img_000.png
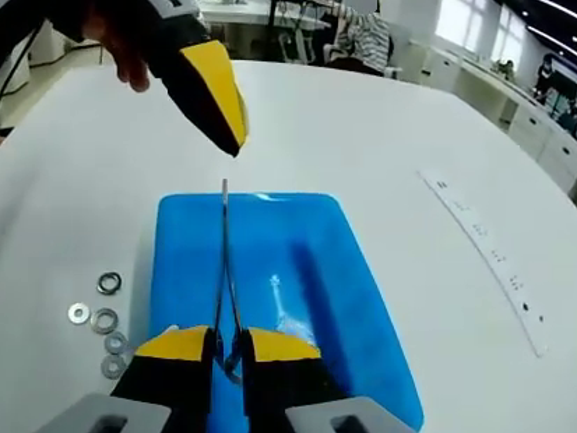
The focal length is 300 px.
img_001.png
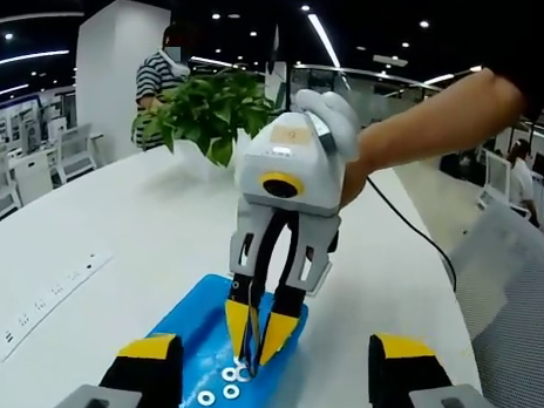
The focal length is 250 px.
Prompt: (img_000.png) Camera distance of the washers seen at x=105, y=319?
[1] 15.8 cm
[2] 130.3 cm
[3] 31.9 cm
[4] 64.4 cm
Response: 1

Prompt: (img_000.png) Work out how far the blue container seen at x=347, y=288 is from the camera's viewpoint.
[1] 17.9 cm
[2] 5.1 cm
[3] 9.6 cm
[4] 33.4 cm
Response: 1

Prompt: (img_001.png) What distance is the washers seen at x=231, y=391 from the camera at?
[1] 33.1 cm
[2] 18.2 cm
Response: 2

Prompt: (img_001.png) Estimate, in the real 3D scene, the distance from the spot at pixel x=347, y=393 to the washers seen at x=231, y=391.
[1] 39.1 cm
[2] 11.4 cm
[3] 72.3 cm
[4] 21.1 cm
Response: 2

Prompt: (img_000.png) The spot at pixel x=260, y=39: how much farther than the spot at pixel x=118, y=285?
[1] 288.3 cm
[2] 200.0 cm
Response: 2

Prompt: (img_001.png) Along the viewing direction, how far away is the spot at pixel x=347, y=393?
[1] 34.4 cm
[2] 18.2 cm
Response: 2

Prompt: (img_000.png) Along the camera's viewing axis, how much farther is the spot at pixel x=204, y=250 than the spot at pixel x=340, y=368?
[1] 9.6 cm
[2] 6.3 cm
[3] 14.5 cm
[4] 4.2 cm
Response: 4

